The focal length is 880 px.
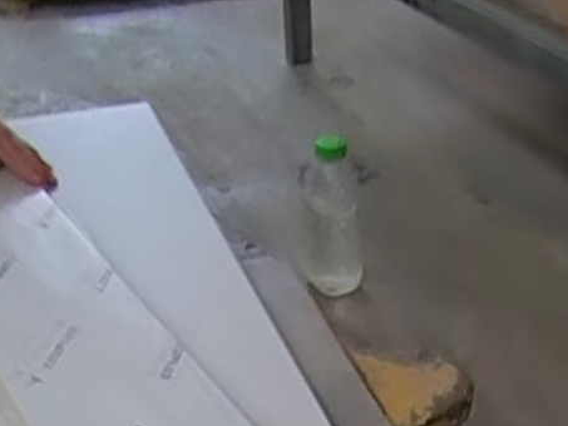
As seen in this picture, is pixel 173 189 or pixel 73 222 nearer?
pixel 73 222

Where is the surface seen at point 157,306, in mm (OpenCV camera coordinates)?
(-120, 89, 848)

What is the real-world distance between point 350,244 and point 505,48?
34.2cm

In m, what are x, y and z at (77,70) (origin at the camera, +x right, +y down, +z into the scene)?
(-0.403, -0.277, 1.788)

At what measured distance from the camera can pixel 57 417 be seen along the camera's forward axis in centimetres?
72.7

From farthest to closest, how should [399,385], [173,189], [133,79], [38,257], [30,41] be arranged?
[30,41] > [133,79] > [173,189] > [38,257] > [399,385]

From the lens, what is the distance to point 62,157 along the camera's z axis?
44.85 inches

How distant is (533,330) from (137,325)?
0.504 metres

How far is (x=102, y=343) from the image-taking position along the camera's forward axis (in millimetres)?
797

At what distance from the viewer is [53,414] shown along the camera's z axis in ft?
2.401

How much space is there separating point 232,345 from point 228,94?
3.141 ft

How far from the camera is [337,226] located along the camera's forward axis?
1.098 meters

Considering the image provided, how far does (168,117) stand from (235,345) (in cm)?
77.7

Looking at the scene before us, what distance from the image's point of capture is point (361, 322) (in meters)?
1.123

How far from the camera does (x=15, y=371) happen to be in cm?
76.9

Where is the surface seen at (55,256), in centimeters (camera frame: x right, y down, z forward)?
(-23.1, 4.5, 91.7)

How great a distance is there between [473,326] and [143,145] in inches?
19.15

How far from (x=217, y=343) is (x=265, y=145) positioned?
691 millimetres

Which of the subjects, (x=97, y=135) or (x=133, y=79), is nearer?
(x=97, y=135)

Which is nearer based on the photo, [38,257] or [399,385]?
[399,385]

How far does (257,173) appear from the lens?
4.693ft

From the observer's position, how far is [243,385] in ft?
2.519

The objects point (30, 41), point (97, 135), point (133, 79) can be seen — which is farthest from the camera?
point (30, 41)
